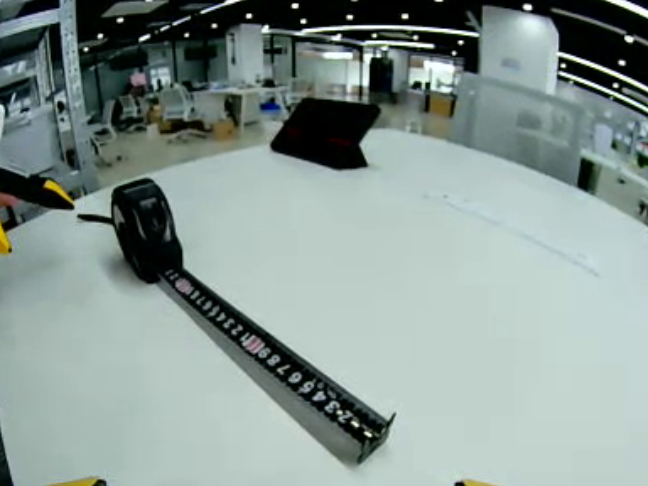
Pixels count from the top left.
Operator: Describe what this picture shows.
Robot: A black tape measure with its tape pulled out lies on a white table, with a dark folded object behind it and an office with chairs and desks in the background.
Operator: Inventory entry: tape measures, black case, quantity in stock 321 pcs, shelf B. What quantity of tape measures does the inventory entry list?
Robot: 321 pcs
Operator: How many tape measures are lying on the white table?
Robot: There is one tape measure on the table.
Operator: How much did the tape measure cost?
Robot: The photo can't show what the tape measure cost, so I can't tell.
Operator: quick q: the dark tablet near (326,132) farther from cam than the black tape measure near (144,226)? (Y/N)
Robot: Y.
